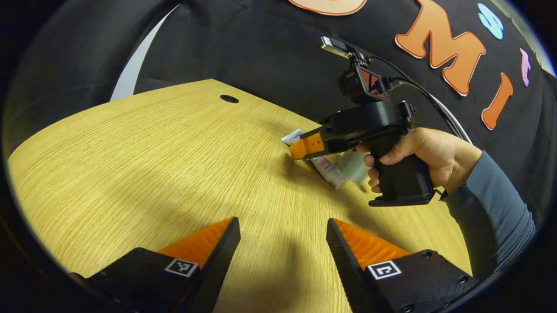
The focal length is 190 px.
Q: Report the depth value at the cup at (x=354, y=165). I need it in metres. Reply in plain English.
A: Somewhere near 0.351 metres.
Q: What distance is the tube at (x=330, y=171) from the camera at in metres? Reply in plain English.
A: The depth is 0.312 metres.
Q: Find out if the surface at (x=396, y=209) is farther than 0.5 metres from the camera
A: nope
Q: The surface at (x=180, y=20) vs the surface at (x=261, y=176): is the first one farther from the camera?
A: yep
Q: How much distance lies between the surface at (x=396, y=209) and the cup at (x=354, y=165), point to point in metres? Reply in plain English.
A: 0.152 metres
